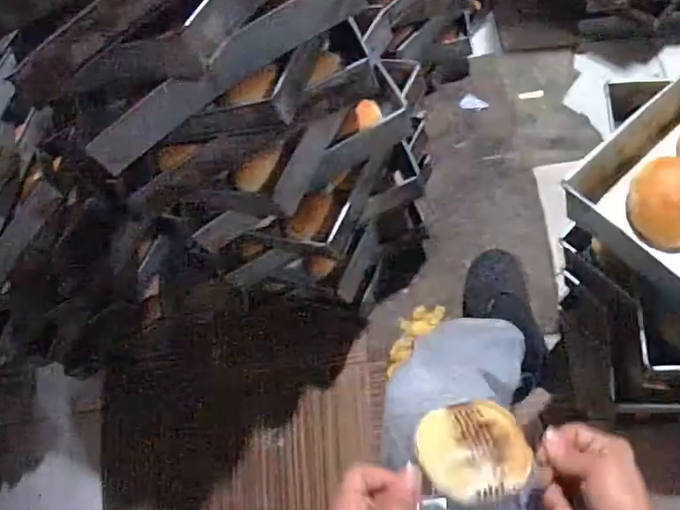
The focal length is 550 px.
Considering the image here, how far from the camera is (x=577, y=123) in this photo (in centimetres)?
112.8

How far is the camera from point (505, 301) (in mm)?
1003

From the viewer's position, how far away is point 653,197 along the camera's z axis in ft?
1.644

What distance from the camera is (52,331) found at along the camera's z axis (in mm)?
1375

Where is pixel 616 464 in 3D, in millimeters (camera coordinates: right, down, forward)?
(214, 163, 363)

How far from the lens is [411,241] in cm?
113.5

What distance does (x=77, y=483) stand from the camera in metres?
1.266

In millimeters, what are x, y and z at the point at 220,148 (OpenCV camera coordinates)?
(-187, -164, 811)

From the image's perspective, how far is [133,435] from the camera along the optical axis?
48.65 inches

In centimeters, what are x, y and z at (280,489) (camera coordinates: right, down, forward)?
(-14.0, 46.8, 104.4)

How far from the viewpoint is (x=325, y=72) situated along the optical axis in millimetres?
775

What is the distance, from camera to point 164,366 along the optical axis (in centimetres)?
125.2
